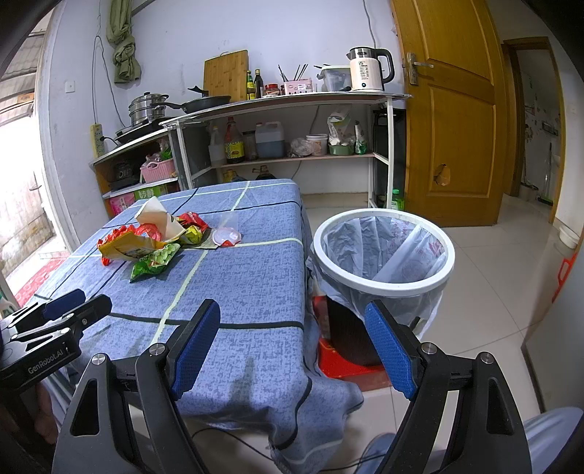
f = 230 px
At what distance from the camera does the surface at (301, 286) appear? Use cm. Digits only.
25.0
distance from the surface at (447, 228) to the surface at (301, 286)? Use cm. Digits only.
129.1
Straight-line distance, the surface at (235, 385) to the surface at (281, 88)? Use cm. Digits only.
142.7
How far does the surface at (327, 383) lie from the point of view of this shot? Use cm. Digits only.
18.9
